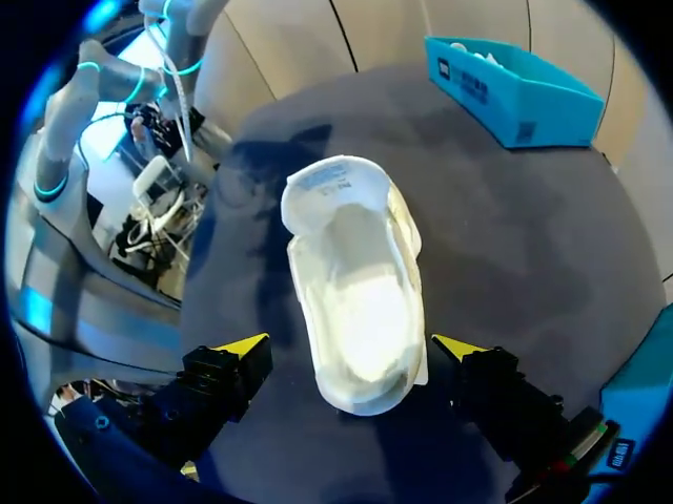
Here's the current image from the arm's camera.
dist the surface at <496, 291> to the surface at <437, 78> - 53.8 cm
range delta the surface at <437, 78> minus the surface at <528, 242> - 18.1 cm
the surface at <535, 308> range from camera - 18.2 cm
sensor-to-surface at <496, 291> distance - 20.6 cm
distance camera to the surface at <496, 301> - 20.1 cm
